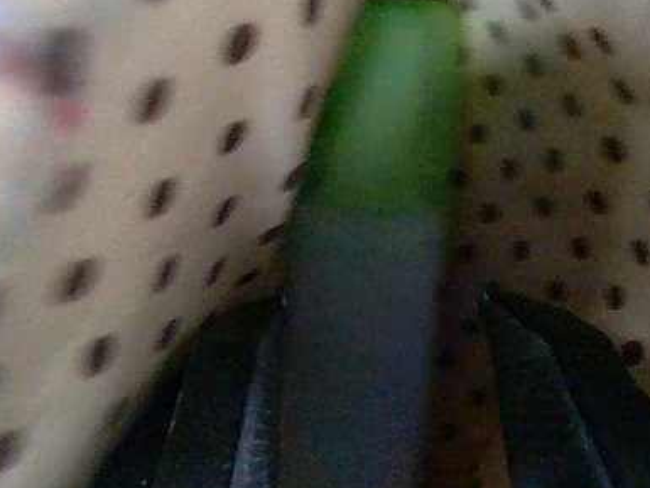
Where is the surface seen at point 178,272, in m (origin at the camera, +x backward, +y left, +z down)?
(-0.075, 0.016, 0.003)

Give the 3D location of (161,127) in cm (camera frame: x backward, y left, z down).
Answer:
(-6.3, 1.5, -1.1)

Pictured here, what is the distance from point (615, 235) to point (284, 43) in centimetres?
6.2

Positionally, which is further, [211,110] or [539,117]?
[539,117]

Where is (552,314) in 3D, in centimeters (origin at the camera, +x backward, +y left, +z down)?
(-8.2, -2.9, 0.9)

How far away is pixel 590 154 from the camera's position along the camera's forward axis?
0.343 ft

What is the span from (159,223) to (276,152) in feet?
0.068

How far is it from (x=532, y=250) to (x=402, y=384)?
3.5cm

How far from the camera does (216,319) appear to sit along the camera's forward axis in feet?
0.275

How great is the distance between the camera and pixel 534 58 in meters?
0.108

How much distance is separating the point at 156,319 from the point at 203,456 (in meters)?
0.017

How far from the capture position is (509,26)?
0.360ft

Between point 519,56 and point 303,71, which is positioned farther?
point 519,56

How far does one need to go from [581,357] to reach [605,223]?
3.7 centimetres

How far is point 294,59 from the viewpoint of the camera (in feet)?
0.248

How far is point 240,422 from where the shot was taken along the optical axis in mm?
66

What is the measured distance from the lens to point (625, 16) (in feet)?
0.277

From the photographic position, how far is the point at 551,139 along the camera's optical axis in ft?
0.364

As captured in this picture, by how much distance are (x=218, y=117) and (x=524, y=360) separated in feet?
0.152

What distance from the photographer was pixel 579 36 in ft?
0.316

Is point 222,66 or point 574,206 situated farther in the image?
point 574,206
